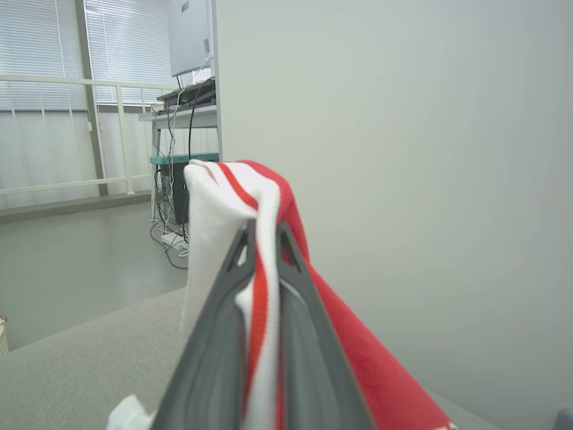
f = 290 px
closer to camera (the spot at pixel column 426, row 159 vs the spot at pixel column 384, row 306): the spot at pixel column 426, row 159
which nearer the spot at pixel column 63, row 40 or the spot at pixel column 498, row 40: the spot at pixel column 498, row 40
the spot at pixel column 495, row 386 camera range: 540 mm
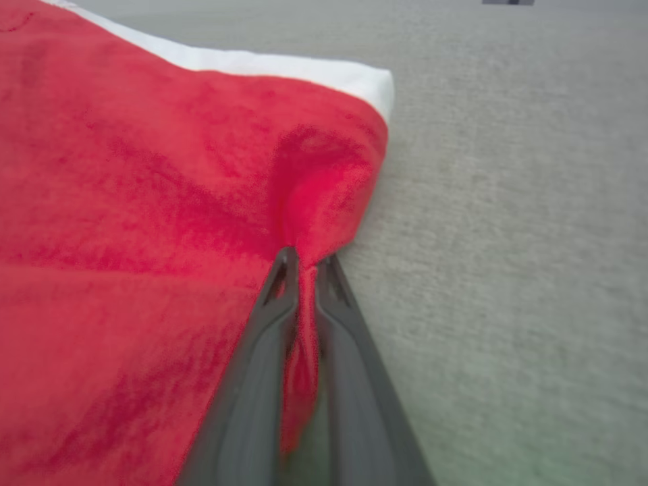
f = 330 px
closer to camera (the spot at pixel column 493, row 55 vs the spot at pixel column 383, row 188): the spot at pixel column 383, row 188
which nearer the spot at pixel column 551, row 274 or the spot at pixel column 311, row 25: the spot at pixel column 551, row 274
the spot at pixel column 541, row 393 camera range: 75 mm
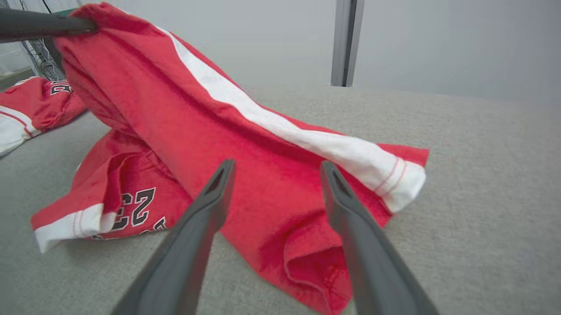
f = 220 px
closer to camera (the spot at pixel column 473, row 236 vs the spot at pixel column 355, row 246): the spot at pixel column 355, row 246
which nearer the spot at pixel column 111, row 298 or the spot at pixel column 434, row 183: the spot at pixel column 111, row 298
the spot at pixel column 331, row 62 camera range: 617 mm
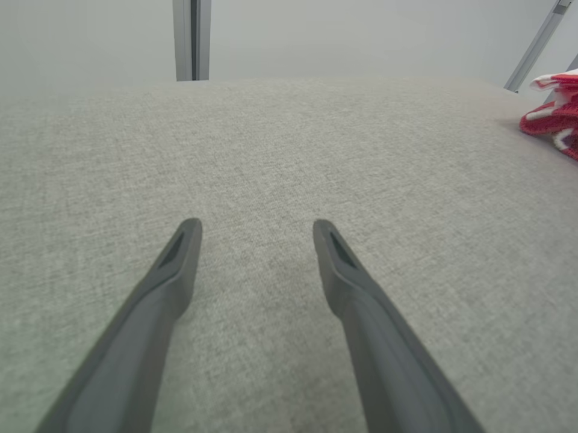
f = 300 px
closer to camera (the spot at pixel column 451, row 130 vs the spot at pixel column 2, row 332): the spot at pixel column 2, row 332
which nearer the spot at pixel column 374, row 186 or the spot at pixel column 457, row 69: the spot at pixel column 374, row 186
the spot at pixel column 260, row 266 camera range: 112 mm
